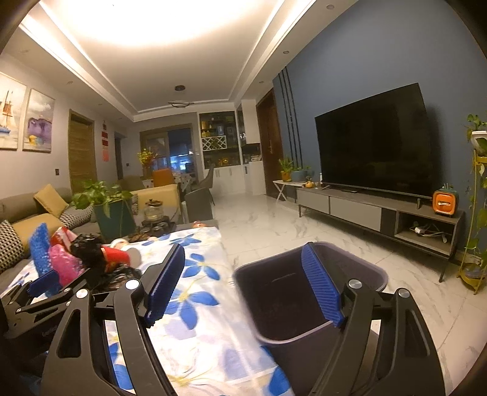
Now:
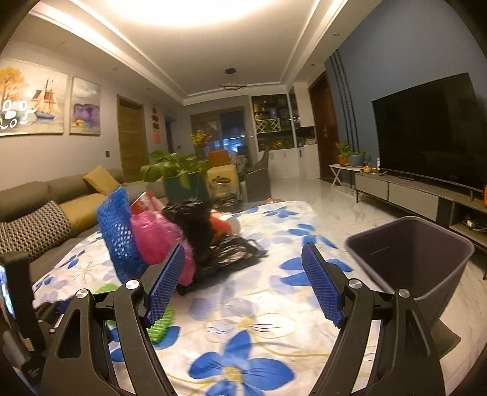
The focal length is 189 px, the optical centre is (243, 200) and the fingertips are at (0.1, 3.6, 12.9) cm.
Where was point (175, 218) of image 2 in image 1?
[77, 251]
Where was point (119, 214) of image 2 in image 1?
[43, 245]
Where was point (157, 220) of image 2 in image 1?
[60, 253]
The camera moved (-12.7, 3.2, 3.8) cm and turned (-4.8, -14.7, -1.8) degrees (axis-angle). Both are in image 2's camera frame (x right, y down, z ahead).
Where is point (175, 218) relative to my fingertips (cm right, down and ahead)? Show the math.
Same point in image 1: (77, 251)
Lens distortion: too large to triangulate
Estimated depth ≈ 25.0 cm
Right of the camera ≈ -9.4 cm
Down from the camera ≈ 2.5 cm
From the fingertips = (right, down, depth) - fingertips = (-9.4, 2.5, 25.0) - (0.1, 3.6, 12.9) = (-9.5, -1.1, 12.1) cm
Between the fingers? no
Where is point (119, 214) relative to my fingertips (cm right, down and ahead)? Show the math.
Same point in image 1: (43, 245)
Lens distortion: too large to triangulate
Estimated depth ≈ 24.6 cm
Right of the camera ≈ -19.1 cm
Down from the camera ≈ 2.2 cm
From the fingertips = (right, down, depth) - fingertips = (-19.1, 2.2, 24.6) - (0.1, 3.6, 12.9) = (-19.2, -1.4, 11.7) cm
Between the fingers? no
